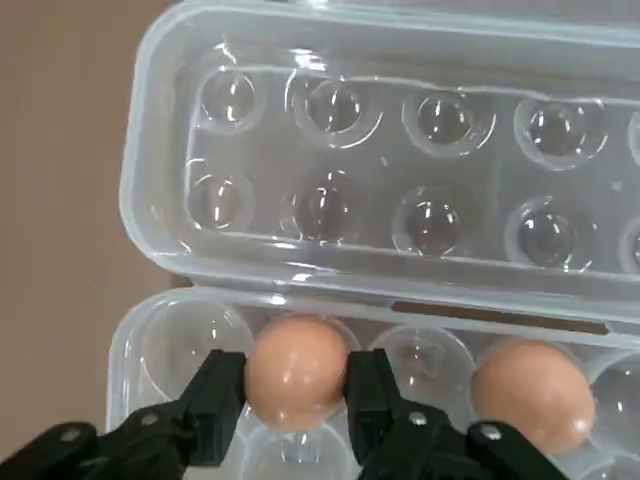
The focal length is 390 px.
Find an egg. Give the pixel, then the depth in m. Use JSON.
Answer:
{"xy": [295, 372], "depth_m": 0.121}

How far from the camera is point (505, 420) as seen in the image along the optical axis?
0.147 m

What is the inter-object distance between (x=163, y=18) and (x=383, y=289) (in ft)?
0.449

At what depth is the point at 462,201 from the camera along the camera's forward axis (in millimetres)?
164

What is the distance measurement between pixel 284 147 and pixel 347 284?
0.212ft

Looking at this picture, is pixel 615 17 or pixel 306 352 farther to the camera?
pixel 615 17

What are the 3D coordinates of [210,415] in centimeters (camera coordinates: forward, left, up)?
(9.9, 2.9, -4.4)

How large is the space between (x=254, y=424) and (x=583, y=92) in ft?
0.665

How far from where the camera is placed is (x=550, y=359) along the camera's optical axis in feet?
0.485

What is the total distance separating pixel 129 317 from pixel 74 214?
66 mm

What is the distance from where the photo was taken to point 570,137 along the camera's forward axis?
0.161 meters

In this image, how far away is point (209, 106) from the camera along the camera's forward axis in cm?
16.7

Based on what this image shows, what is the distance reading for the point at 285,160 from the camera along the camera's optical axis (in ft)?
0.548

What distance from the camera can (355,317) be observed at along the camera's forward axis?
16.0 cm

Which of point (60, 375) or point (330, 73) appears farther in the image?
point (60, 375)

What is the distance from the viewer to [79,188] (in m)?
0.183

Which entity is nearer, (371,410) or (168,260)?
(371,410)

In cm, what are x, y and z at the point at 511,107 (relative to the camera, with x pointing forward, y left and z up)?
(16.1, -7.9, 5.7)
